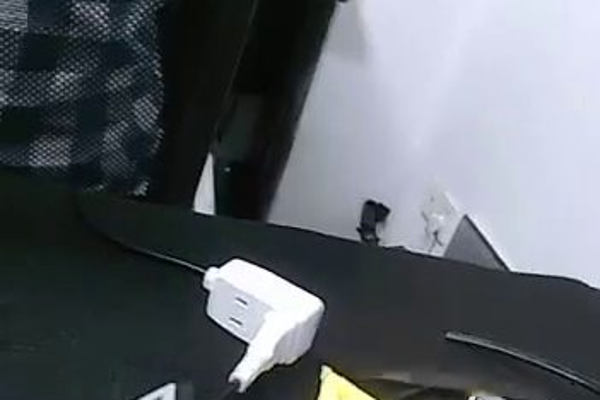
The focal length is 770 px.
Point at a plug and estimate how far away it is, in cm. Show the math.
Pixel: (255, 306)
Edges: (250, 263), (284, 363)
Size in the image = √((284 − 250)² + (363 − 263)²) = 106 px
Physical size ≈ 4.9 cm
Depth = focal length × physical size ÷ size in the image = 770 × 4.9 ÷ 106 = 35.6 cm
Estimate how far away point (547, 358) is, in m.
0.400
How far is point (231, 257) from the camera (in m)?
0.407
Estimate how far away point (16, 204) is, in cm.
39.6
